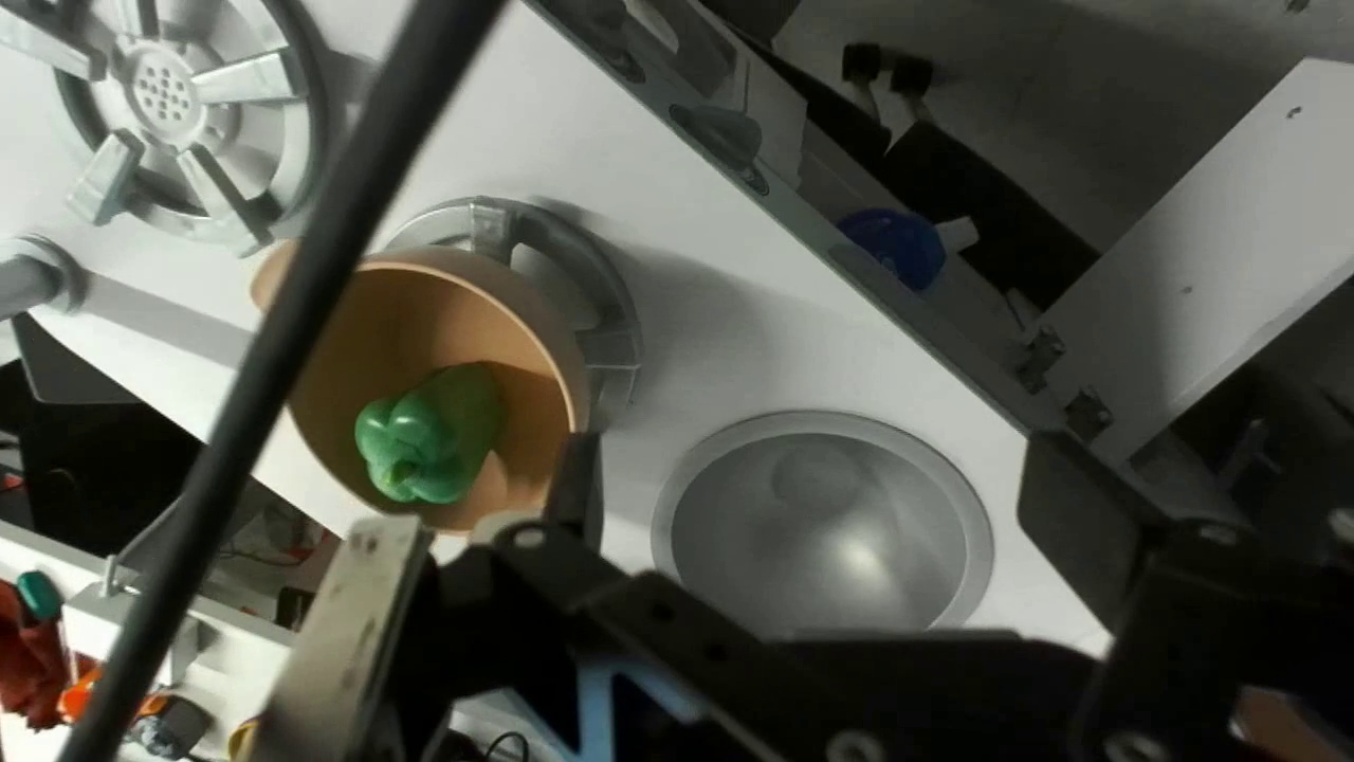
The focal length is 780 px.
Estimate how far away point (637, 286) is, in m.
0.334
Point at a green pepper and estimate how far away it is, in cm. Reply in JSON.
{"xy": [427, 434], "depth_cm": 28.6}
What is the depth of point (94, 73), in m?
0.314
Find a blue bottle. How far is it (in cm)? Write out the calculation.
Position in the image: (894, 243)
Endpoints: (864, 209), (941, 272)
Span in pixels = √((941 - 864)² + (272 - 209)²) = 99 px
True span ≈ 7.2 cm
Distance = focal length × true span / span in pixels = 780 × 7.2 / 99 = 56.7 cm
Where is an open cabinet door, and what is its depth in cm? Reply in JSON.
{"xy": [1206, 243], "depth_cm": 48.5}
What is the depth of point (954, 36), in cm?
108.4
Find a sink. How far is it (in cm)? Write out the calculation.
Position in the image: (979, 536)
Endpoints: (652, 529), (986, 515)
Span in pixels = √((986 - 652)² + (529 - 515)²) = 334 px
True span ≈ 15.7 cm
Distance = focal length × true span / span in pixels = 780 × 15.7 / 334 = 36.7 cm
